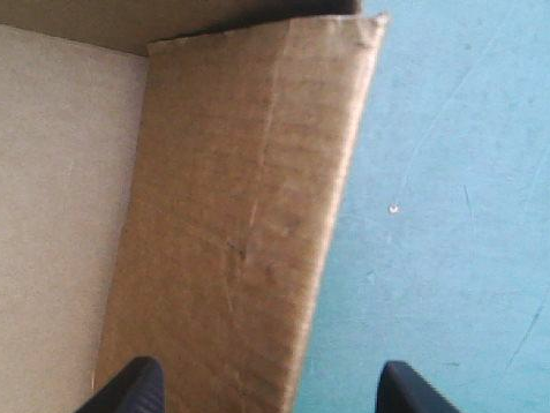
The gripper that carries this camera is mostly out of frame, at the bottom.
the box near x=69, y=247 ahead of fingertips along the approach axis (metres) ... 0.097
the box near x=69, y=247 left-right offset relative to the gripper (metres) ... left: 0.074
